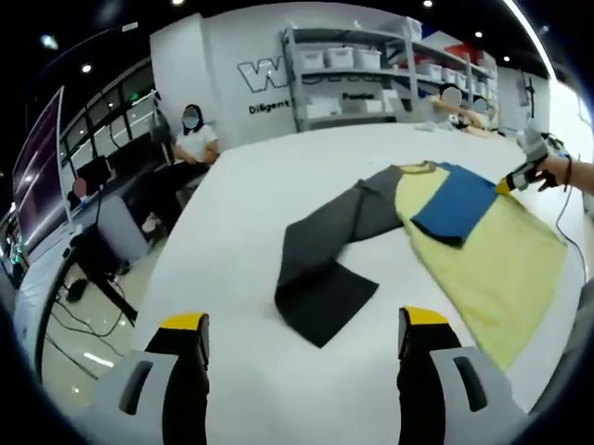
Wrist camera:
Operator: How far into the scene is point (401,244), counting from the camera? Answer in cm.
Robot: 22.9 cm or so.
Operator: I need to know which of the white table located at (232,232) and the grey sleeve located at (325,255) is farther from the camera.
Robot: The white table is deeper.
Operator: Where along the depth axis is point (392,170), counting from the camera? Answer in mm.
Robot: Roughly 403 mm.
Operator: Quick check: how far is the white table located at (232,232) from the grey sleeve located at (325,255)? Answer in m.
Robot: About 0.165 m apart.
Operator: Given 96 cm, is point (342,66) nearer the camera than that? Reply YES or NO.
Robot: NO
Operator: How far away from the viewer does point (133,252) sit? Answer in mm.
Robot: Maybe 1417 mm.
